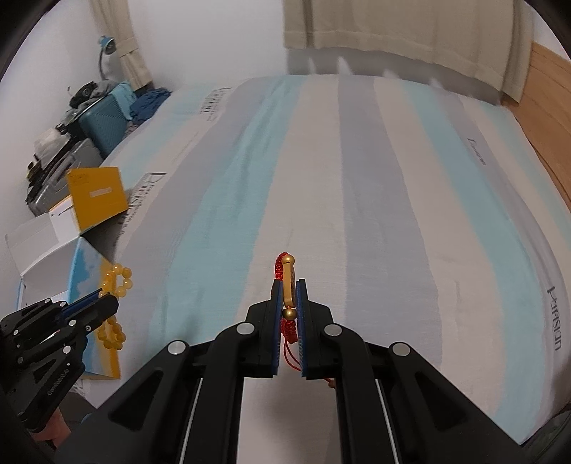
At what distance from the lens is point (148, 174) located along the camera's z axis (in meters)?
0.55

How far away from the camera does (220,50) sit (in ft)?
2.53

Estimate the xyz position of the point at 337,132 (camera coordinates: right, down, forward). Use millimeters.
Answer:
(128, -277, 560)

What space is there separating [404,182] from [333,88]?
55.5 cm

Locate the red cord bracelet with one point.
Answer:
(288, 286)

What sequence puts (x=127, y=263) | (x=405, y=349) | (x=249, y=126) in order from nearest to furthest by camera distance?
(x=405, y=349), (x=127, y=263), (x=249, y=126)

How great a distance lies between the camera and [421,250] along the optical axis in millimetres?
322

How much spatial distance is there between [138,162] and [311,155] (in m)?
0.60

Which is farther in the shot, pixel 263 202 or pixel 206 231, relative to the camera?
pixel 263 202

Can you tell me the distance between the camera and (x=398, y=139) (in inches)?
20.81

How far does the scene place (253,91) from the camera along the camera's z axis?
78.2cm

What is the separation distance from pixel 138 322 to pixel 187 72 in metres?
1.22

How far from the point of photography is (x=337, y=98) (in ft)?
2.24

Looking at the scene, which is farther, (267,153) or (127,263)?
(267,153)

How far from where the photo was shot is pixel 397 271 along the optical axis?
1.003 feet

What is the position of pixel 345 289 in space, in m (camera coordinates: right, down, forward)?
(0.077, 0.080, 0.298)

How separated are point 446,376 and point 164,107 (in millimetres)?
1366

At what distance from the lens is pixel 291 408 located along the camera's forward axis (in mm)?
208
